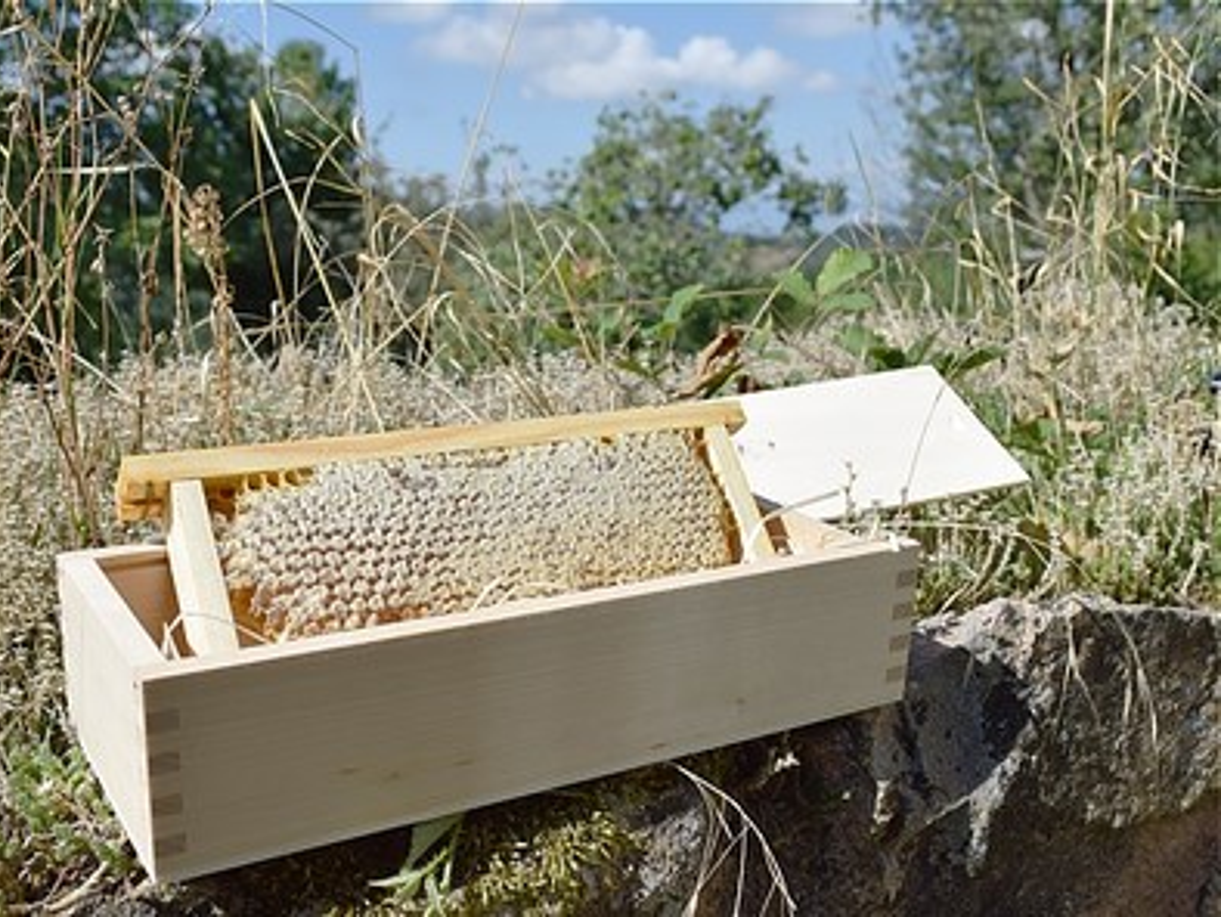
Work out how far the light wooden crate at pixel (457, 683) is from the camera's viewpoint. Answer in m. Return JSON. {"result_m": 0.543}
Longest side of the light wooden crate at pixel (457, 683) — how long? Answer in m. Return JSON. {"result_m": 0.235}
